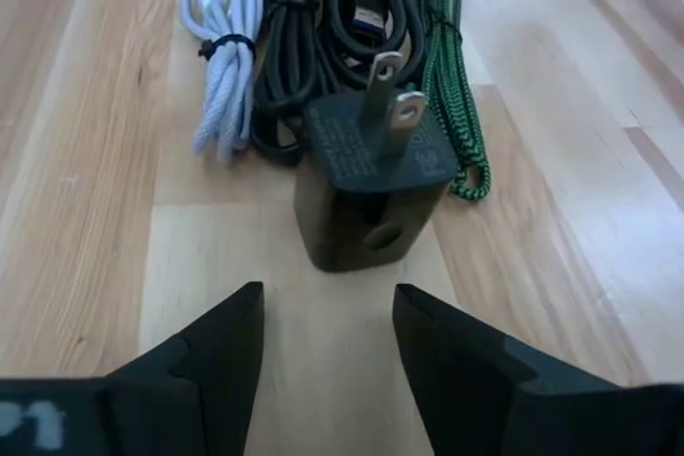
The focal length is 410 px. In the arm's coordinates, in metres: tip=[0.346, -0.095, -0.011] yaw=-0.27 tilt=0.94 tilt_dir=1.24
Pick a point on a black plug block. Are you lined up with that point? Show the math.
Black plug block: pixel (378, 165)
Where the gripper would land if lowered vertically: (328, 315)
Error right in the picture ≈ 0.008 m
Error up in the picture ≈ 0.021 m
Picture right, in the arm's axes = (cos(yaw), sin(yaw)) = (cos(-0.27), sin(-0.27)) = (0.964, -0.267)
Picture up, in the arm's axes = (-sin(yaw), cos(yaw)) = (0.267, 0.964)
Move = error right × picture right + error up × picture up = 0.008 × (0.964, -0.267) + 0.021 × (0.267, 0.964) = (0.013, 0.018) m
New position = tip + move = (0.346, -0.095) + (0.013, 0.018) = (0.359, -0.077) m
Distance to move = √(0.013² + 0.018²) = 0.022 m
Lined up (within 0.02 m)? 0.022 ≥ 0.02, so no
